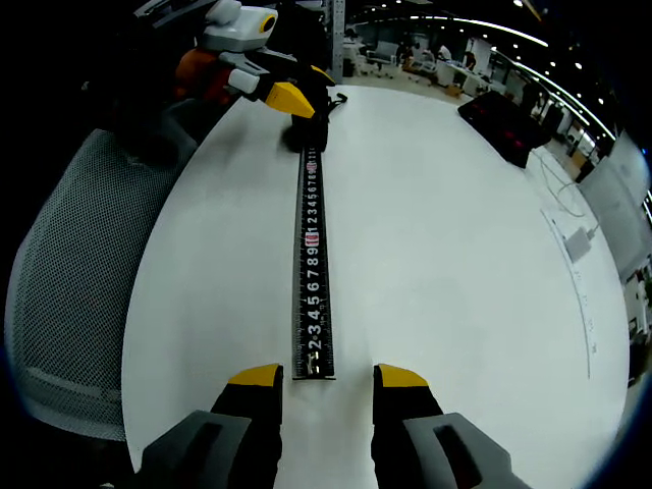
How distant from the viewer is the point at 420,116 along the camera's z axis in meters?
0.327

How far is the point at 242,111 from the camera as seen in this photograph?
13.59 inches

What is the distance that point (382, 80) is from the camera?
235.6 cm

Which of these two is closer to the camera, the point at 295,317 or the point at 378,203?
the point at 295,317

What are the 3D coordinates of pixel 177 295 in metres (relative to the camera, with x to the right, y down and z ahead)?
(-0.136, 0.033, 0.159)

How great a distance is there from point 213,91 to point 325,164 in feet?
0.560

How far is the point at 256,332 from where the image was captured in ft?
0.483

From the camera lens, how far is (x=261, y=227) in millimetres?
193

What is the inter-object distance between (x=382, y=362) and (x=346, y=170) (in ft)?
0.650

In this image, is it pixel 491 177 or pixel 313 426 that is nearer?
pixel 313 426

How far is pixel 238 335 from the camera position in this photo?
0.145 meters

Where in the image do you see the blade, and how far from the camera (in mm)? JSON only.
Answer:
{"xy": [310, 256], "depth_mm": 166}

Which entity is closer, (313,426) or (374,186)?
(313,426)

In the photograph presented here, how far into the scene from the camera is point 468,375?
0.128 metres

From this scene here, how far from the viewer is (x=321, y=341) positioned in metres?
0.133

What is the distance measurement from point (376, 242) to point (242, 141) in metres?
0.261

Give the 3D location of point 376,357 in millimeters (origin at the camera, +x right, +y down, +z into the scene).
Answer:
(34, 69, 139)

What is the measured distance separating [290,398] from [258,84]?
0.881ft
